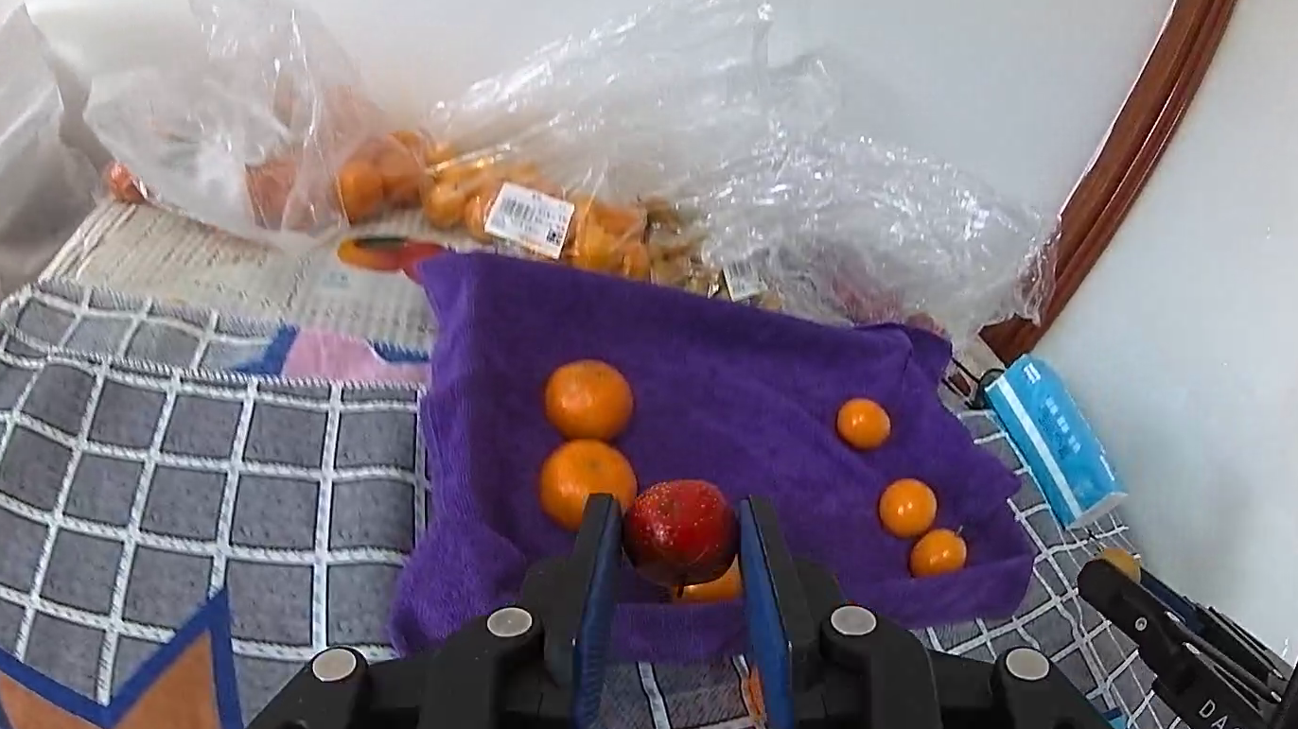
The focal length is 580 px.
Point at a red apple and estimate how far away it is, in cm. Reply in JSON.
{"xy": [681, 531], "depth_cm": 11.5}
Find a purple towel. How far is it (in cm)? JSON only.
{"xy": [736, 369], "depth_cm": 37.7}
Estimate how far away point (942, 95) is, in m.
0.49
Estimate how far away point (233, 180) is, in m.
0.24
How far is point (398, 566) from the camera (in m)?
0.19
